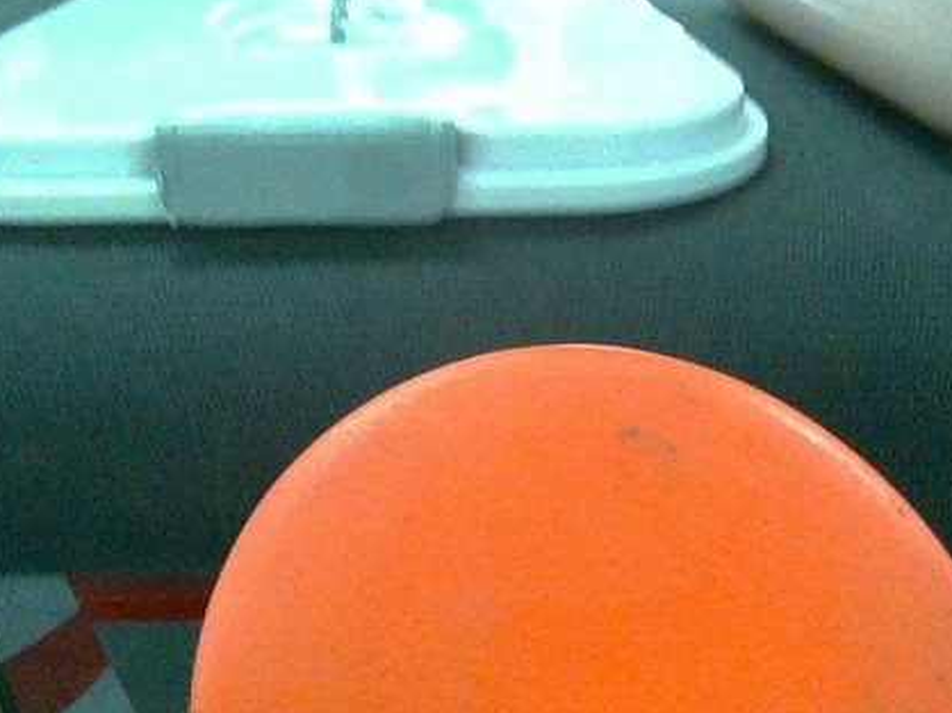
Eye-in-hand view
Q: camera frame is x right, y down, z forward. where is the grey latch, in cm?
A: (-3.7, -5.2, 19.3)
